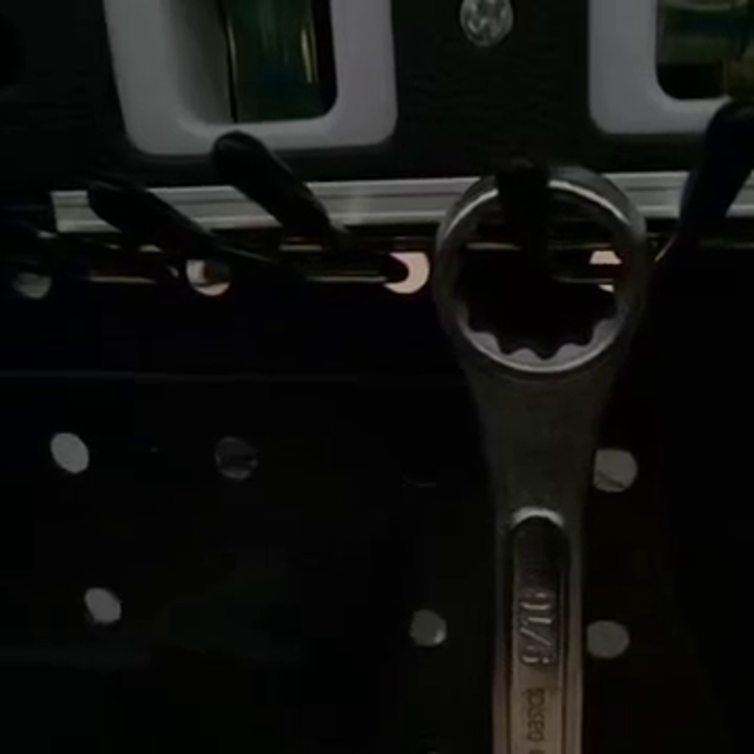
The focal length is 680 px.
depth reading for the silver wrench near column 537, row 482: 75mm
sideways offset of the silver wrench near column 537, row 482 from fingertips: left by 4mm
